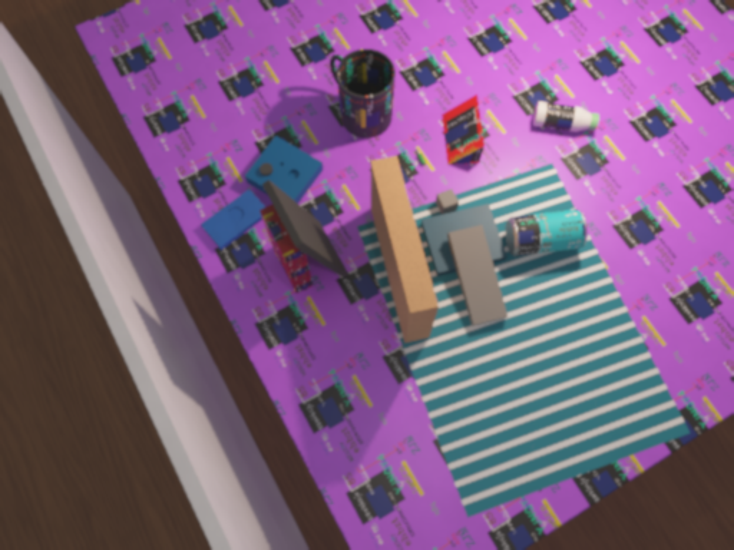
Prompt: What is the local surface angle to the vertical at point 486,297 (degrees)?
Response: 79

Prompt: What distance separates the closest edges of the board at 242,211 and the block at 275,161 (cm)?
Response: 1.1

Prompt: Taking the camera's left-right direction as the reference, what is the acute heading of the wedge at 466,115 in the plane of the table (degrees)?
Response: 87

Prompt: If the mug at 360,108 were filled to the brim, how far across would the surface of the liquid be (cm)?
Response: 9.3

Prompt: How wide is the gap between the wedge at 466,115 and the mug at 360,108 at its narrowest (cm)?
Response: 9.2

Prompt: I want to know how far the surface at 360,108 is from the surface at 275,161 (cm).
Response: 17.8

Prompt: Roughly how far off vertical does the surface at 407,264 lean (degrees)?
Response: 90

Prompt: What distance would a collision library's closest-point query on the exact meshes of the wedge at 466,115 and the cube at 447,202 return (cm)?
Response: 6.3

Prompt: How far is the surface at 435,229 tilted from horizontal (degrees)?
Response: 1

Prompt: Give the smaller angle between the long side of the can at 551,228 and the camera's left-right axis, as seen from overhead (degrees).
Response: 7

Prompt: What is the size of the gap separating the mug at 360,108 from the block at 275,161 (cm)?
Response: 8.8

